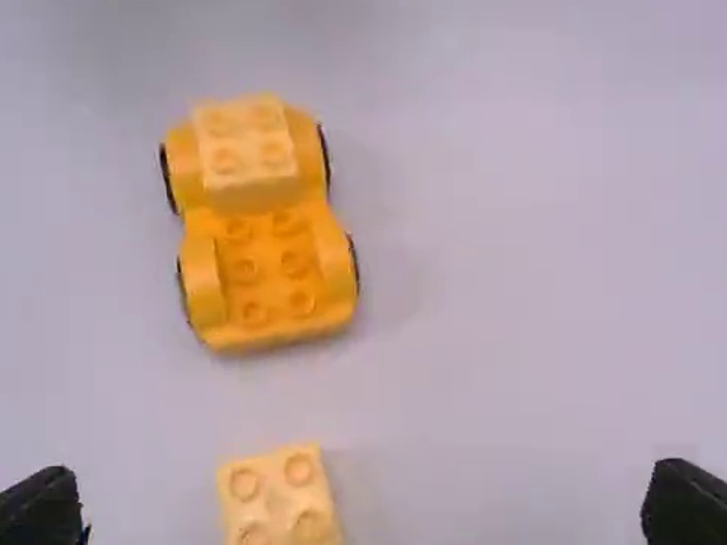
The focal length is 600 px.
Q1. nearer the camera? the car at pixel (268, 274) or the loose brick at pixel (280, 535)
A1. the loose brick

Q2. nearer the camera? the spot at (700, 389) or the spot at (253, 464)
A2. the spot at (253, 464)

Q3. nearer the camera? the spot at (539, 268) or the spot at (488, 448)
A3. the spot at (488, 448)

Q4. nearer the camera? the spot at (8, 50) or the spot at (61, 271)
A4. the spot at (61, 271)

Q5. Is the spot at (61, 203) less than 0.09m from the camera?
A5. no

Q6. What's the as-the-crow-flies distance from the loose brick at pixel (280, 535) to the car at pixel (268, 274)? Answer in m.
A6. roughly 0.081m

